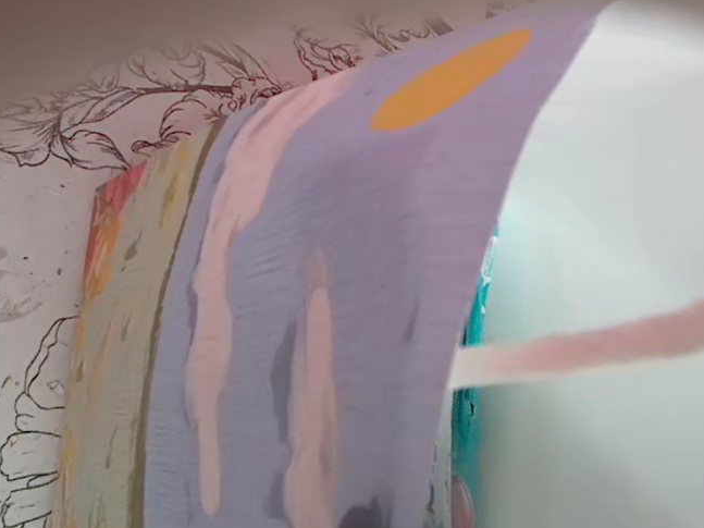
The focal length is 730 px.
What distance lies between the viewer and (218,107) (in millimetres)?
381

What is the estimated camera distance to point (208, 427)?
0.144m

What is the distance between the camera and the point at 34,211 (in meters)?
0.340

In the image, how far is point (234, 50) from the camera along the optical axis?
1.278ft

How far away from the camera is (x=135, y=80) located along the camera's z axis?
1.203 ft

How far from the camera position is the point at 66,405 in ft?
1.055

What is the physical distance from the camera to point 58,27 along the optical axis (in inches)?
14.02
